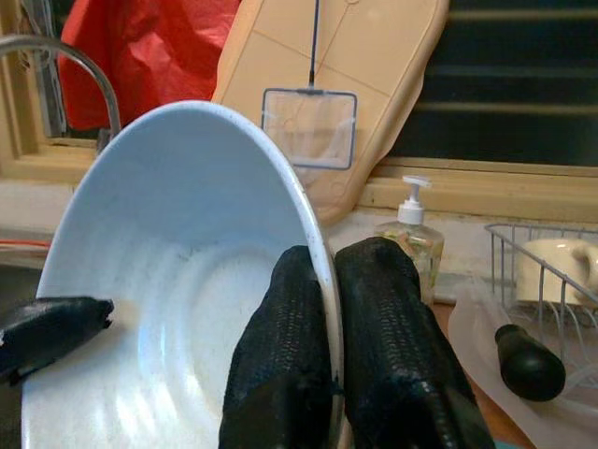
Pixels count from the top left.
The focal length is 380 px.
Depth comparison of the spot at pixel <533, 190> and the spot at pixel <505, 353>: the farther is the spot at pixel <533, 190>.
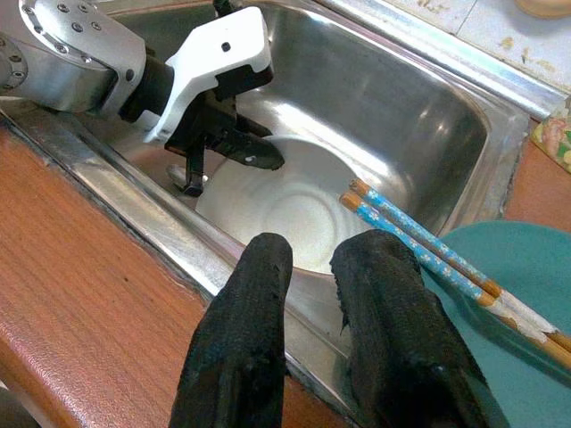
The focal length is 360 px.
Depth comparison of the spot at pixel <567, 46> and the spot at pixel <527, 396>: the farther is the spot at pixel <567, 46>.
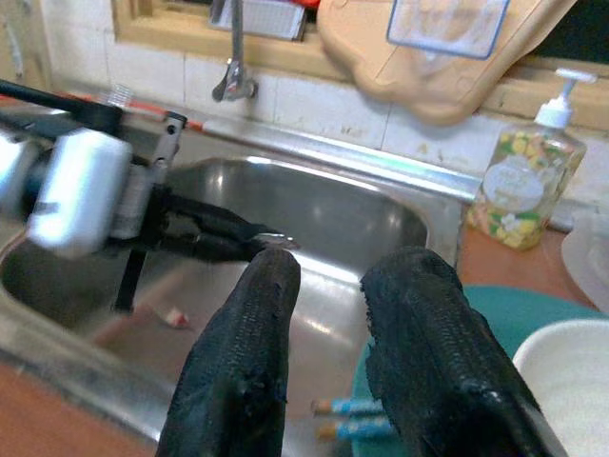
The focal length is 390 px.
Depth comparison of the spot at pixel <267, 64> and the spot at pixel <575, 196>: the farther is the spot at pixel <267, 64>.
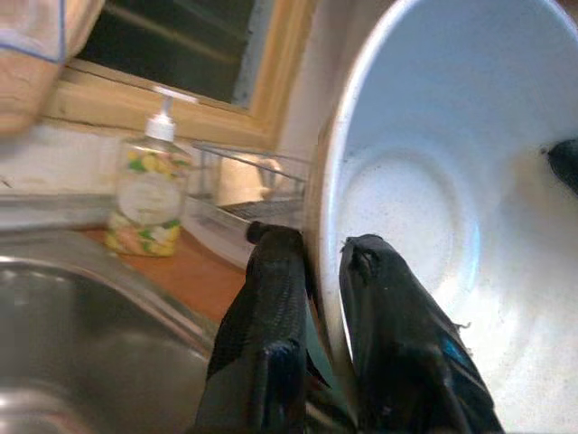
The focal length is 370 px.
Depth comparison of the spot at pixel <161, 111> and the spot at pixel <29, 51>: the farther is the spot at pixel <161, 111>.
